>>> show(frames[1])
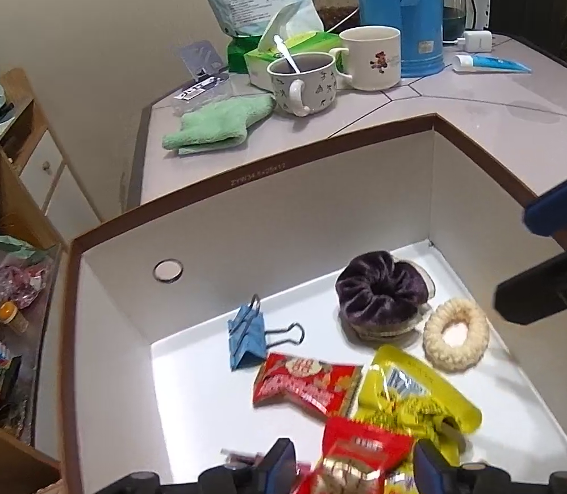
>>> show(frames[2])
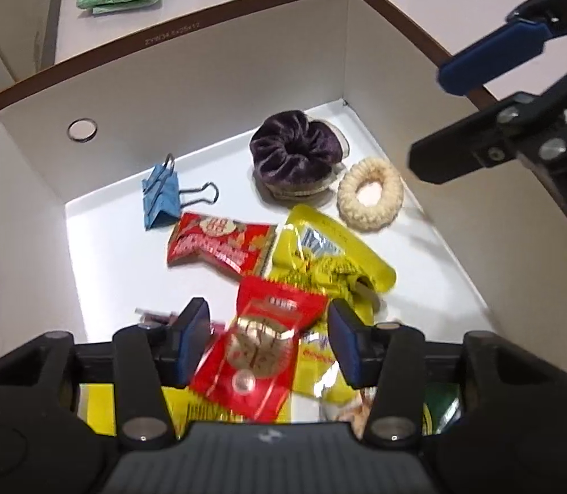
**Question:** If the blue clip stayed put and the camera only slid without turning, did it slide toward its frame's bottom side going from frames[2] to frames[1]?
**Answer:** No

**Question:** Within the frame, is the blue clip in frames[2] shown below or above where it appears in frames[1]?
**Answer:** Above

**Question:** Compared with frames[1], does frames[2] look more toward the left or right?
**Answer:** Right

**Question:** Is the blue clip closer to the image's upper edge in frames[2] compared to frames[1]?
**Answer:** Yes

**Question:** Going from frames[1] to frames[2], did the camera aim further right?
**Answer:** Yes

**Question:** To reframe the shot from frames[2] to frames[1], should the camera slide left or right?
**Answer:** Left

